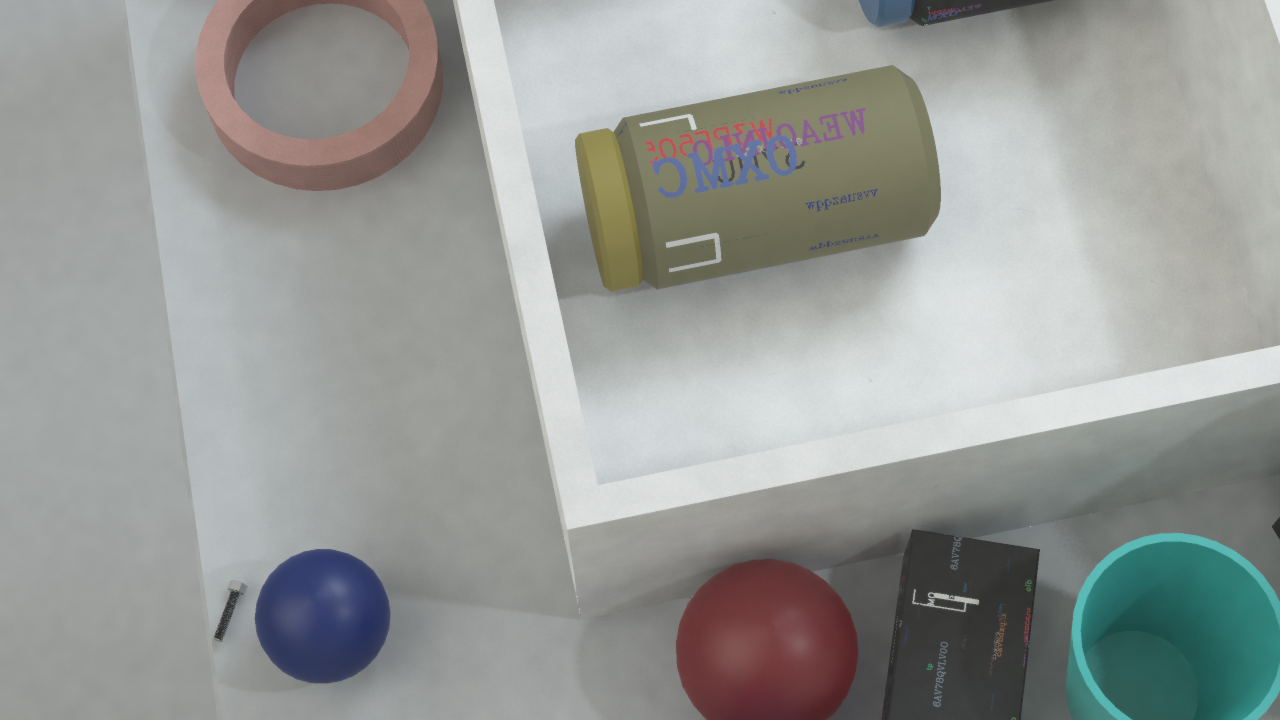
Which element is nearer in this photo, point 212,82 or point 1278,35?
point 1278,35

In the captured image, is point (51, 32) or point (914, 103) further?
point (51, 32)

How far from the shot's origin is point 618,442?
0.911 meters

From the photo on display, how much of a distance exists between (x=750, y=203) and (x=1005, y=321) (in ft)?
0.401

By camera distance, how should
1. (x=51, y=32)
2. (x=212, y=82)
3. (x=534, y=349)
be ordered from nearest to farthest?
1. (x=534, y=349)
2. (x=212, y=82)
3. (x=51, y=32)

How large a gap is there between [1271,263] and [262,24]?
1.392ft

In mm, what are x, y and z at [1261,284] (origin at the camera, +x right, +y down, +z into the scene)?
(243, -30, 910)

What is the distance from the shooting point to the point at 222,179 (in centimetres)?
95.8

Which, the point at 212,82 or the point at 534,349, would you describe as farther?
the point at 212,82

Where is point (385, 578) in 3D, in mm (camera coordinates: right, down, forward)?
(-98, 84, 896)

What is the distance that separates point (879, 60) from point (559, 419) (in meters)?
0.263

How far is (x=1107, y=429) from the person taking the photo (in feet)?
2.626

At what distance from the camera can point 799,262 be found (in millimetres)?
937

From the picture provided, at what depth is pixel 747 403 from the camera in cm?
91.6

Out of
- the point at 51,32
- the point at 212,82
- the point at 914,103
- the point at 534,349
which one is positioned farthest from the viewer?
the point at 51,32

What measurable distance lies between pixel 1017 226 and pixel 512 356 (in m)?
0.211

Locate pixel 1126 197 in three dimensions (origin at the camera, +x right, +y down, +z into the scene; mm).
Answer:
(198, -66, 946)

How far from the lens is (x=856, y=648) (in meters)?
0.841

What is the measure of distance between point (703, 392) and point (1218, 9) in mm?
248

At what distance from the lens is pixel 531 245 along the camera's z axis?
0.814m

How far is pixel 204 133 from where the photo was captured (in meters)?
0.965

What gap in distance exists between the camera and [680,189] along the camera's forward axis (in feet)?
2.876

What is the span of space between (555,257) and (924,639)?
22.0 centimetres
